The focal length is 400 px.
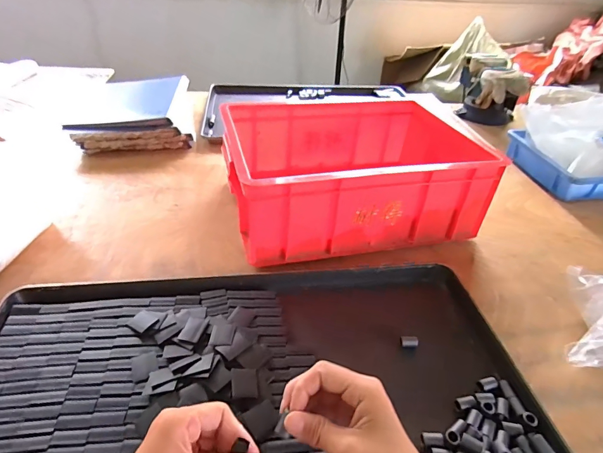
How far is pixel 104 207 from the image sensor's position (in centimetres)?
69.7

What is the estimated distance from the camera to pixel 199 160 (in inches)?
33.51

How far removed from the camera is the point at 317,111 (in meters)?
0.756

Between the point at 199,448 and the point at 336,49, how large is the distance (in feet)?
7.809

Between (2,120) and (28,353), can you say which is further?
(2,120)

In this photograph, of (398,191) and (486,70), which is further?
(486,70)

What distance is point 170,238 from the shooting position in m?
0.636

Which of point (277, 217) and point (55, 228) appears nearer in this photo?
point (277, 217)

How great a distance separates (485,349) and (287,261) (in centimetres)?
28.2

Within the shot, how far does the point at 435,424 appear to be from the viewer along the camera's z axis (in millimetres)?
404

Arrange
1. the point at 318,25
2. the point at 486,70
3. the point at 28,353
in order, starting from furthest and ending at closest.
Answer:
1. the point at 318,25
2. the point at 486,70
3. the point at 28,353

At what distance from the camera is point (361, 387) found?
313 mm

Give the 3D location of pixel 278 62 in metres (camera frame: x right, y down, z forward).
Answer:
(-0.153, -1.081, 2.614)

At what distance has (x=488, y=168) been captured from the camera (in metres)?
0.577

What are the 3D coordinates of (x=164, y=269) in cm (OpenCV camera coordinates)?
(-20.3, 6.4, 58.5)

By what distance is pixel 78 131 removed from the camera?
81.2cm

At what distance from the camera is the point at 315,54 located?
2.457 meters

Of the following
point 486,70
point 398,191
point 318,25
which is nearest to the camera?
point 398,191

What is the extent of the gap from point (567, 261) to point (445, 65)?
1921mm

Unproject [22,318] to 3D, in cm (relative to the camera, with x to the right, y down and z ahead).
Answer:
(-33.4, 11.0, 47.0)

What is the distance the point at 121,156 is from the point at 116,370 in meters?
0.553

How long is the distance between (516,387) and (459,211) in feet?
0.885

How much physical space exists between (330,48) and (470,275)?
2.090m
